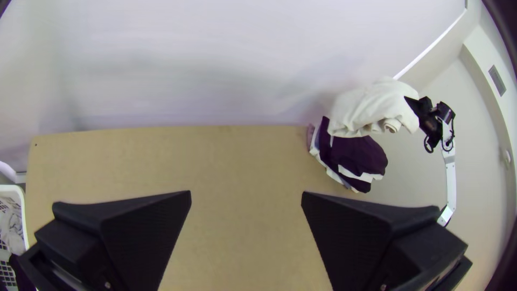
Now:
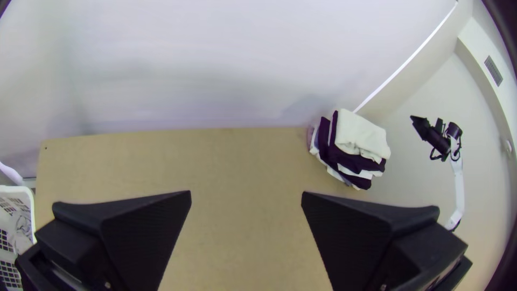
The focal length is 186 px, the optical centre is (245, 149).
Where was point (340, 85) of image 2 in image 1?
[343, 84]
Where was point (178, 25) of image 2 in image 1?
[177, 15]
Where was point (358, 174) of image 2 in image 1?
[359, 176]
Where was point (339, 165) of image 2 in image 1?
[340, 166]
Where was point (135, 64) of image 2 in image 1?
[130, 57]
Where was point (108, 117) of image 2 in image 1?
[102, 112]
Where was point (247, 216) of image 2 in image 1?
[244, 219]
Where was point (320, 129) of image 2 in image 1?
[321, 129]
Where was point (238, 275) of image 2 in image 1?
[234, 280]
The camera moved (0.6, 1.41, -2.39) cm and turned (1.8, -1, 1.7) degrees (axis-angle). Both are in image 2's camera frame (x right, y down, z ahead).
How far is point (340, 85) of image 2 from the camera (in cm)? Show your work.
In image 1: (343, 84)
Lens distortion: too large to triangulate
Depth by eye ≈ 73.7 cm
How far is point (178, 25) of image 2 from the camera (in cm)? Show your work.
In image 1: (177, 15)
Lens distortion: too large to triangulate
Depth by eye ≈ 31.6 cm
